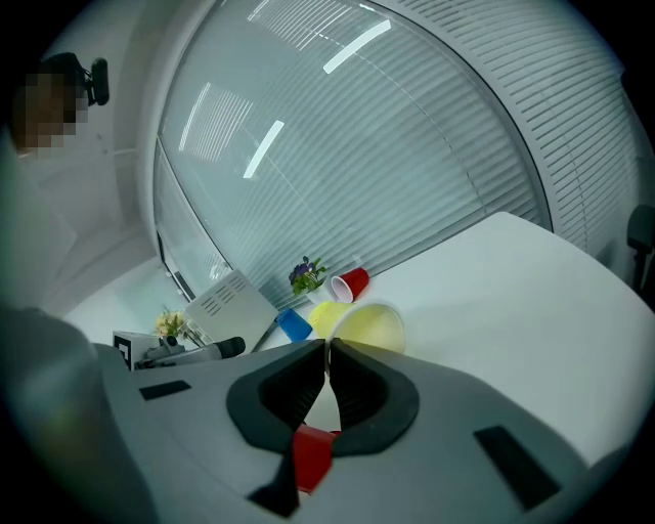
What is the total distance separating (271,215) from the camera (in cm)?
48.7

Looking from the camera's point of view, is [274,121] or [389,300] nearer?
[389,300]

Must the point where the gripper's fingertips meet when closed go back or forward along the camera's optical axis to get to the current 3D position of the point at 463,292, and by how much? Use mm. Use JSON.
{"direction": "forward", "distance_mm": 59}

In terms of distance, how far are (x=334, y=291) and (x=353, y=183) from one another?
0.29 metres

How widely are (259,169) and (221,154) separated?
0.23 metres

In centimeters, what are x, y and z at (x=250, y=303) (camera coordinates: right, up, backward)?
(-28.9, -15.8, -52.8)

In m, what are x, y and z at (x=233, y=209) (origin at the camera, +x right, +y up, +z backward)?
(-0.377, 0.207, -0.546)

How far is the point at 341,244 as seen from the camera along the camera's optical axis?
17.12 inches

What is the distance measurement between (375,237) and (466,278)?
239 millimetres

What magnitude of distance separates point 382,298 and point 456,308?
0.15 m

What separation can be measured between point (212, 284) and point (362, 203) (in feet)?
3.66

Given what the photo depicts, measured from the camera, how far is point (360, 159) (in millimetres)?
315

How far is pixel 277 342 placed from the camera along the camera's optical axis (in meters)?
0.43

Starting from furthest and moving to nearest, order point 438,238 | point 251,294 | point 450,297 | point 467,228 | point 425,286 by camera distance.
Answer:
point 251,294, point 438,238, point 467,228, point 425,286, point 450,297

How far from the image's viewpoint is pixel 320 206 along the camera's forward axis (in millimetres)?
408

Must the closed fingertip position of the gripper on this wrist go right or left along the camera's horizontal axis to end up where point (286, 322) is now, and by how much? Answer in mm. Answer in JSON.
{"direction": "left", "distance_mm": 94}

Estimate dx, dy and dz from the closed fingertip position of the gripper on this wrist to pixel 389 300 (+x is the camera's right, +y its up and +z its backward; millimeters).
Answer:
(120, -20, -165)

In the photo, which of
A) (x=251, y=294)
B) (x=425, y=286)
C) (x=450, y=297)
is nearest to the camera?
(x=450, y=297)

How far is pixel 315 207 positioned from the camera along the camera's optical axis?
16.35 inches

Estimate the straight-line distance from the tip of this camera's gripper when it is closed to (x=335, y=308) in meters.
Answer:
0.13

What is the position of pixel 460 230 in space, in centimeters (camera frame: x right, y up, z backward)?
(30.3, 7.0, -29.0)

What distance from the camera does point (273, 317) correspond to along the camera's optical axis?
57.4 centimetres

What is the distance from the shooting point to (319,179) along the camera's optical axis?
1.233 ft

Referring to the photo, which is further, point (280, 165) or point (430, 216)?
point (280, 165)

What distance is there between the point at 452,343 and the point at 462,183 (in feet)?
1.06

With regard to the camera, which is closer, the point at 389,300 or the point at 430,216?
the point at 389,300

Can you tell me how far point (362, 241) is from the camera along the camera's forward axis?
0.41 metres
